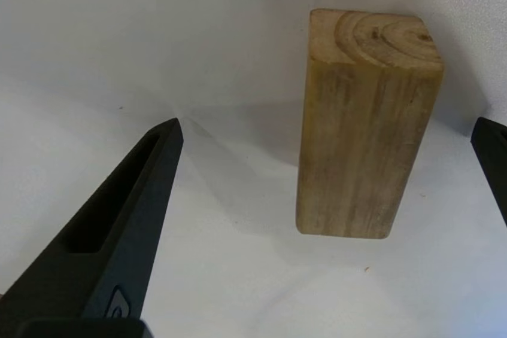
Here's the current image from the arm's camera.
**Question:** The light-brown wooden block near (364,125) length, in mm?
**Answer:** 64 mm

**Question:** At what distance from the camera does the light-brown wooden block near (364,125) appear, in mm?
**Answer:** 90 mm

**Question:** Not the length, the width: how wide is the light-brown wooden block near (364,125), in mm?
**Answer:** 29 mm

